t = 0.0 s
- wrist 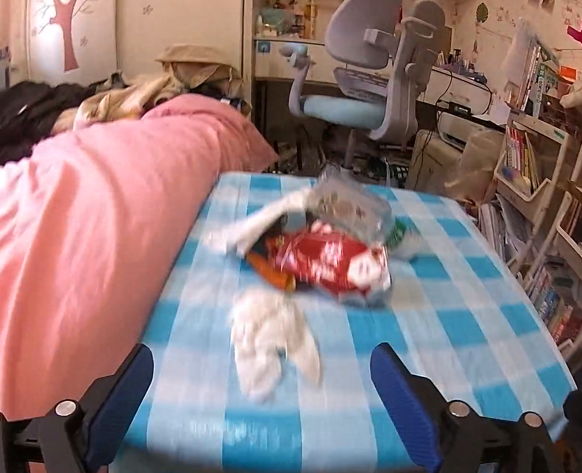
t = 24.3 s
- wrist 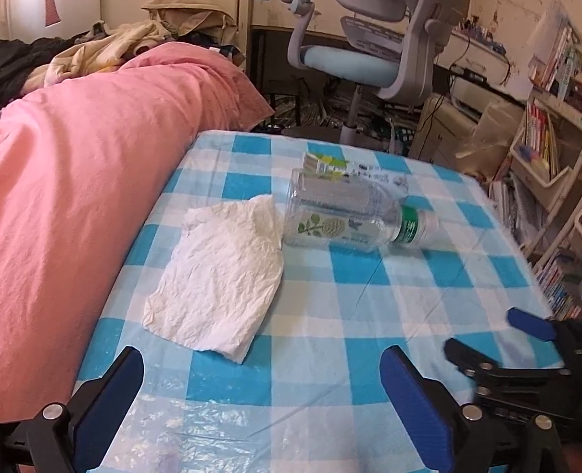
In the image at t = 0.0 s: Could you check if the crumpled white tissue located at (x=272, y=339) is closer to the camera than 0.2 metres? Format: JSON {"result": false}
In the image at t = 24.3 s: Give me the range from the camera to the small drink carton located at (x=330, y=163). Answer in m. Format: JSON {"result_m": 0.336}
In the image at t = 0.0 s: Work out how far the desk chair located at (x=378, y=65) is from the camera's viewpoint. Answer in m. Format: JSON {"result_m": 0.738}
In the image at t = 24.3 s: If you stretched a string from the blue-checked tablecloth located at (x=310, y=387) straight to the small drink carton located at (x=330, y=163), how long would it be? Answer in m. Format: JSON {"result_m": 0.243}
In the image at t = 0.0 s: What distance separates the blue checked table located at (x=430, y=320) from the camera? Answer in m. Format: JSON {"result_m": 0.296}
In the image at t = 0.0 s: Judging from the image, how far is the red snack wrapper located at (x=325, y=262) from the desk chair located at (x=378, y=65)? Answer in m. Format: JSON {"result_m": 0.711}
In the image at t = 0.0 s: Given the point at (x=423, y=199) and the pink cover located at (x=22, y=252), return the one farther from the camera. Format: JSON {"result": "point at (x=423, y=199)"}
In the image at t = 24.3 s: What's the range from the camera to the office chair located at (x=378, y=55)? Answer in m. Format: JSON {"result_m": 0.664}
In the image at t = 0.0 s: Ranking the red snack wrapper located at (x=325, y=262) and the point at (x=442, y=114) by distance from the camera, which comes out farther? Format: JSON {"result": "point at (x=442, y=114)"}
